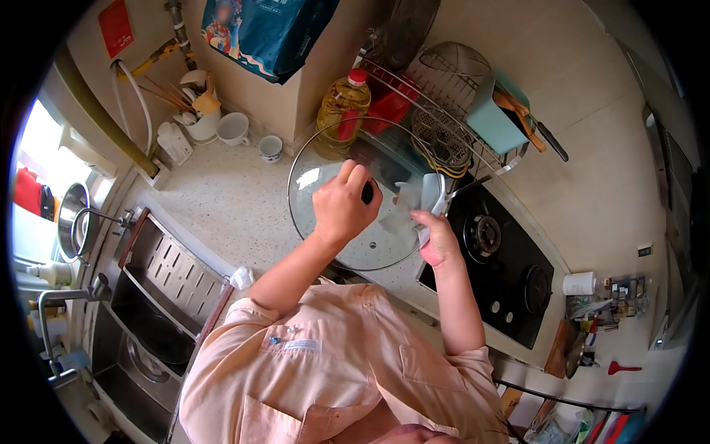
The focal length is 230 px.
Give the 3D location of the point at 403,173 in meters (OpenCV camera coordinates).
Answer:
(0.145, -0.177, 0.731)

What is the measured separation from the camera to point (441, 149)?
57.3 centimetres

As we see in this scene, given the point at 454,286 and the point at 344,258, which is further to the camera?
the point at 344,258

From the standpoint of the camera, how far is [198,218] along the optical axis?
0.477 metres

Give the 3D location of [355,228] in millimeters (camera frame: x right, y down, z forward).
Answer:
(-5, 2, 303)

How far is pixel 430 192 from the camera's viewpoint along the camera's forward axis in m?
0.339

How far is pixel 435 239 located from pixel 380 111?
1.276 feet

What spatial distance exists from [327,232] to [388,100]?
0.432 m

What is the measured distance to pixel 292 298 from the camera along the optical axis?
0.324 m

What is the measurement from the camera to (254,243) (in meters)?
0.515

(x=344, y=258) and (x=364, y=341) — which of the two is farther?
(x=344, y=258)

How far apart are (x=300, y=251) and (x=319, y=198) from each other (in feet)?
0.269

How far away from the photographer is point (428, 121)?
0.586 m

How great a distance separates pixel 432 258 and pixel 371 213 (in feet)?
0.409

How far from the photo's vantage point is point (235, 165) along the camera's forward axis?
1.741 ft

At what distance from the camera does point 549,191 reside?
0.694 m

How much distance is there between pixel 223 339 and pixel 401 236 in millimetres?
295

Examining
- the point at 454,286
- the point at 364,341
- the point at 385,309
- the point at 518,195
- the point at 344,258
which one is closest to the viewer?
the point at 364,341

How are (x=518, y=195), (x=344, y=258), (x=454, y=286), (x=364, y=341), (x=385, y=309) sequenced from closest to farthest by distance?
(x=364, y=341) → (x=454, y=286) → (x=385, y=309) → (x=344, y=258) → (x=518, y=195)

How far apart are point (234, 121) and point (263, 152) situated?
12.3cm

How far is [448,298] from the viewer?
335mm

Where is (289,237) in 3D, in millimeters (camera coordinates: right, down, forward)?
(-173, 27, 541)
